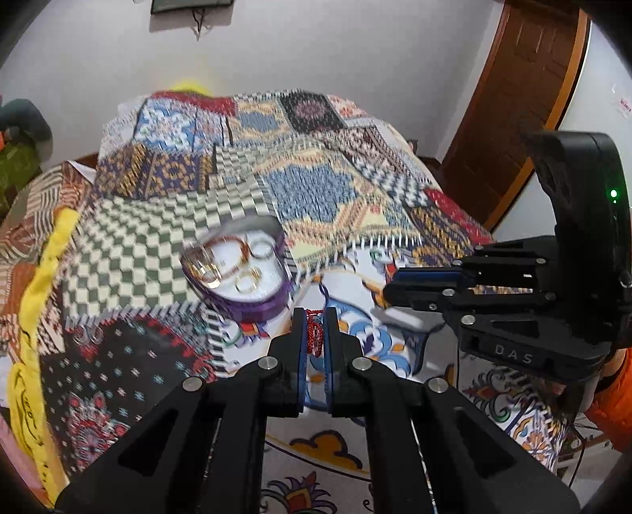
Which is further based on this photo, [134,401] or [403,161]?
[403,161]

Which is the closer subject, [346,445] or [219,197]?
[346,445]

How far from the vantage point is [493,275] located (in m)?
0.131

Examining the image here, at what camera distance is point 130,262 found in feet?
0.650

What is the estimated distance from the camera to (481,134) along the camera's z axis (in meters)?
1.420

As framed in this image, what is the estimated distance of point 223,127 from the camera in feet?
1.553

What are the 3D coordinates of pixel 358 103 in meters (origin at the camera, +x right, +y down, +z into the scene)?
(0.269, -0.982, 1.334)

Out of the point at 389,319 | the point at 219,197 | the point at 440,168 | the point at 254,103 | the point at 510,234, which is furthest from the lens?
the point at 440,168

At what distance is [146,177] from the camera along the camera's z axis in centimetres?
30.6

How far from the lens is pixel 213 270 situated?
195mm

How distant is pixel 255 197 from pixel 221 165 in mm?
169

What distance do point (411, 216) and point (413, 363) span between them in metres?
0.214

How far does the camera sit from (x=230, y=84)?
3.234 feet

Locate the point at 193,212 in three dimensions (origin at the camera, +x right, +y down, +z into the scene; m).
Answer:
(-0.147, -0.053, 0.266)

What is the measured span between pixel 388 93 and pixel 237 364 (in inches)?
68.46

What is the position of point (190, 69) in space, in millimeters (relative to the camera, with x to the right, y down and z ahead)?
(-620, -918, 828)

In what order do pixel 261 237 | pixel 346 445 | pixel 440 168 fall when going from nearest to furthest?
pixel 346 445
pixel 261 237
pixel 440 168

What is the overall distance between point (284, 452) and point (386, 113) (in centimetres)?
182.2

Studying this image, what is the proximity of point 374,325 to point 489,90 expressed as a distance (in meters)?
2.143

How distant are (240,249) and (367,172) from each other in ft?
0.932

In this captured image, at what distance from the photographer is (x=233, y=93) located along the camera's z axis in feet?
3.381

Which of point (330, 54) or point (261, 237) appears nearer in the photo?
point (261, 237)

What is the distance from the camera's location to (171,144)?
14.19 inches
